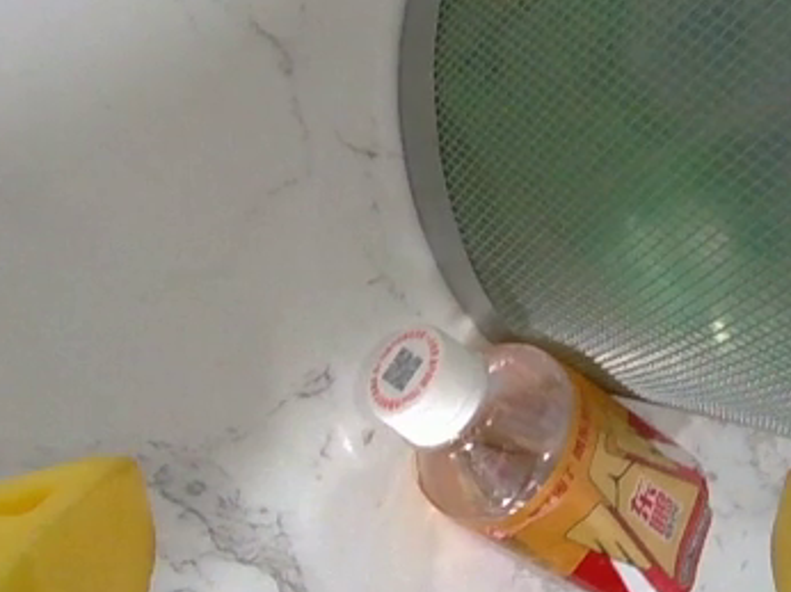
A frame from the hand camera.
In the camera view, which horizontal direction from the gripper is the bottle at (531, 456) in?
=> right
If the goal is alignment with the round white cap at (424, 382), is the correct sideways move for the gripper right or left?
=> left
